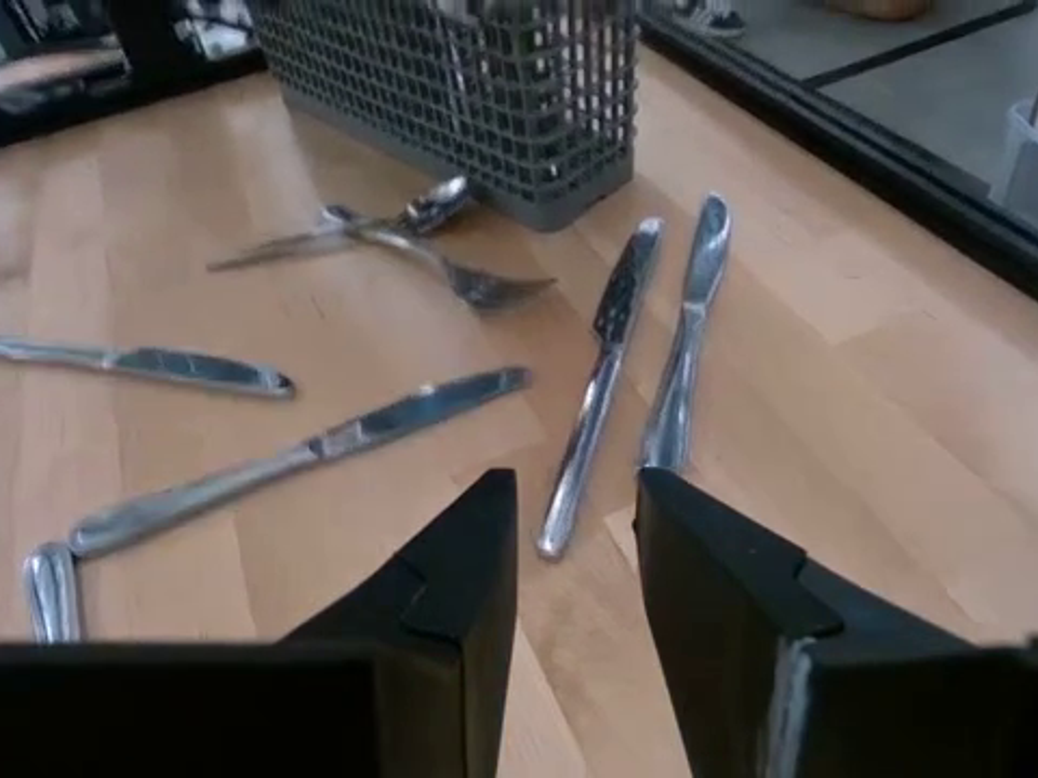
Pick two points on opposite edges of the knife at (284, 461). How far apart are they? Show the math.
Physical span ~ 21.5 cm
Edge pixels: (71, 545), (524, 369)
Apparent span = sqrt((524 - 71)**2 + (545 - 369)**2) = 486 px
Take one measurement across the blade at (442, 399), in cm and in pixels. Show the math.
Physical span ~ 10.5 cm
Edge pixels: (315, 450), (524, 367)
Apparent span = sqrt((524 - 315)**2 + (450 - 367)**2) = 225 px
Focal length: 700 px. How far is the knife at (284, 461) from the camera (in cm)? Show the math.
Distance from the camera = focal length * physical span / apparent span = 700 * 21.5 / 486 = 31.0 cm
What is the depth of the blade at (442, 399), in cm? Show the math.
Distance from the camera = focal length * physical span / apparent span = 700 * 10.5 / 225 = 32.7 cm
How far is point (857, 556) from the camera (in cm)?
25.9
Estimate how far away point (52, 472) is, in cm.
33.4
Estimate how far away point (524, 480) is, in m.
0.300
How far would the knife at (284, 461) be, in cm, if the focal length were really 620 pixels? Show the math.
Distance from the camera = focal length * physical span / apparent span = 620 * 21.5 / 486 = 27.4 cm
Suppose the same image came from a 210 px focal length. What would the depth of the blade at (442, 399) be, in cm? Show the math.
Distance from the camera = focal length * physical span / apparent span = 210 * 10.5 / 225 = 9.8 cm
